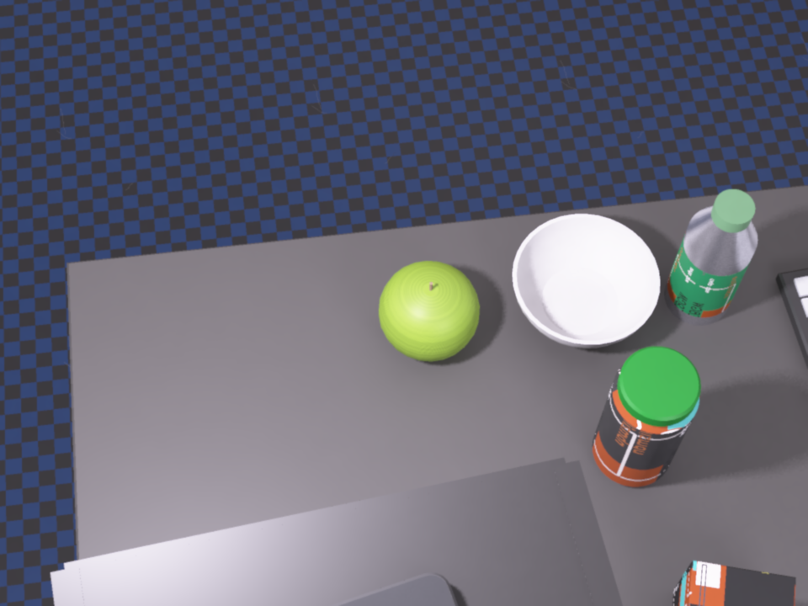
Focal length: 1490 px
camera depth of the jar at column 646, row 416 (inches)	41
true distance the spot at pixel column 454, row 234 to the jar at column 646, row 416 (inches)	11
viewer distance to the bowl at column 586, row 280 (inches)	49
